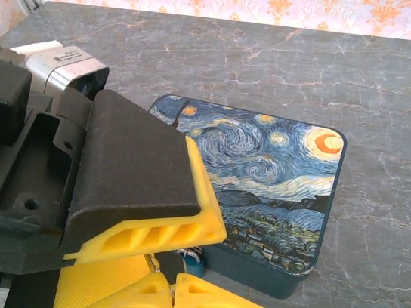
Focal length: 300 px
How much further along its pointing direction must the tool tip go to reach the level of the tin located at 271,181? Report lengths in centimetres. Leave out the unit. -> 12.8
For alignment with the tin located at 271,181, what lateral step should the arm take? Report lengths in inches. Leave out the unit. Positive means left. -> -2.8
